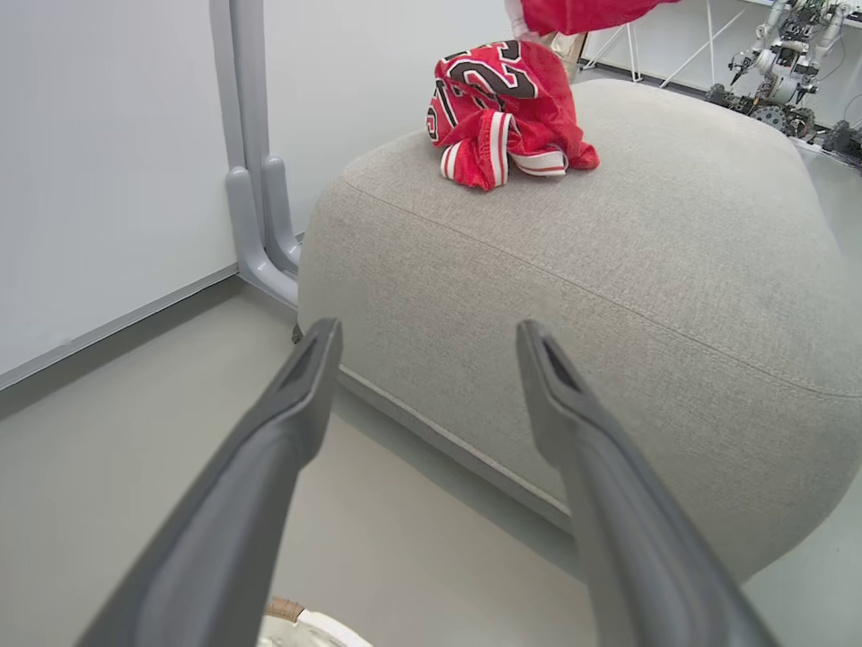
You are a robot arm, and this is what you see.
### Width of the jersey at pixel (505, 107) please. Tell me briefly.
That'd be about 0.155 metres.

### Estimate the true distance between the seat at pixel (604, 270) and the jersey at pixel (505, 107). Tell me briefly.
About 0.181 metres apart.

